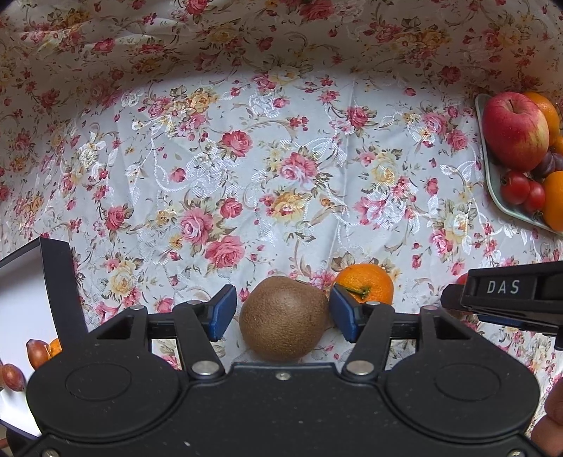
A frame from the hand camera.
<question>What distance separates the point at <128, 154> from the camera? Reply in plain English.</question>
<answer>The point at <128, 154> sits 0.206 meters from the camera.</answer>
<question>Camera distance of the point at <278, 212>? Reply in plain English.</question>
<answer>Relative to the camera, the point at <278, 212> sits at a depth of 0.194 meters.</answer>
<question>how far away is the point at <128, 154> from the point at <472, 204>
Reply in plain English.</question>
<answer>Going straight from the point at <472, 204> to the point at <128, 154> covers 0.320 meters.</answer>
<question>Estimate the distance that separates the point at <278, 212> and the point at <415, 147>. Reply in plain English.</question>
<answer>Going straight from the point at <278, 212> to the point at <415, 147> covers 0.134 meters.</answer>
